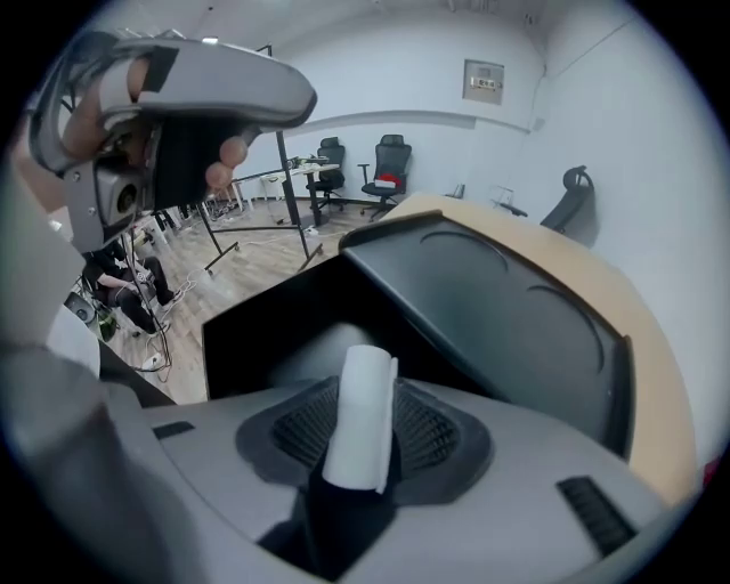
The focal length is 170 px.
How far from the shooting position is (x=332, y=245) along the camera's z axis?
198.6 centimetres

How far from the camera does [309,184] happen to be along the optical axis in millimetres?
2013

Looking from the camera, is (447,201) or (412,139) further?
(412,139)

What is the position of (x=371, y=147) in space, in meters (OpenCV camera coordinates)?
(0.056, -2.319, 2.271)

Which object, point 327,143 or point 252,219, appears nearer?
point 327,143

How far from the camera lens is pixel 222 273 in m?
1.612

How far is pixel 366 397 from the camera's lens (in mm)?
83

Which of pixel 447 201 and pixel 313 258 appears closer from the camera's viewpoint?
pixel 447 201

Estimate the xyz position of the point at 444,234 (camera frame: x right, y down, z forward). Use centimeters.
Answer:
(7.7, -5.8, 15.9)

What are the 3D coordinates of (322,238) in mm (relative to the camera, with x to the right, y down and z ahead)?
(-586, -684, 2110)

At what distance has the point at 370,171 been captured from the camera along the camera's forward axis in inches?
100.43

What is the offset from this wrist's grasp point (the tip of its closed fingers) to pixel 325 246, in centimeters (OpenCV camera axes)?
(-49.5, -59.1, 186.3)

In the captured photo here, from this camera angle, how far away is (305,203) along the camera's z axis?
10.207ft

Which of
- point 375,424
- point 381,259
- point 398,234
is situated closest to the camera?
point 375,424

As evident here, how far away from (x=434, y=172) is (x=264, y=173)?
228.1cm

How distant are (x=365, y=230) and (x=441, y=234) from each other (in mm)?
76

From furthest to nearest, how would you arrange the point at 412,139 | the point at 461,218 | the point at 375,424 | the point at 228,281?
the point at 412,139
the point at 228,281
the point at 461,218
the point at 375,424

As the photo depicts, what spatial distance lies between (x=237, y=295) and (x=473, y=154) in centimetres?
325.7

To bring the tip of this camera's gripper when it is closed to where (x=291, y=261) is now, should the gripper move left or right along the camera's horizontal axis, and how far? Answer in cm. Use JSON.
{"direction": "left", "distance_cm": 80.7}

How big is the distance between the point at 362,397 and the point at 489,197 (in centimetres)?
292.2

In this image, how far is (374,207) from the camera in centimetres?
283.8

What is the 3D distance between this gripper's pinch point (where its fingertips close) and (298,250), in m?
2.012

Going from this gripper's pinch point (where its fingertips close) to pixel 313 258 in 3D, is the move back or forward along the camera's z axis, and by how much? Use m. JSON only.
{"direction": "forward", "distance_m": 1.685}

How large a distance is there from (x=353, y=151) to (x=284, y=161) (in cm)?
205.3

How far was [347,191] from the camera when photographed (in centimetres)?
296.1

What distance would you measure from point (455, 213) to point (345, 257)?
1.464 feet

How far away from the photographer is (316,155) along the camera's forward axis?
2.683m
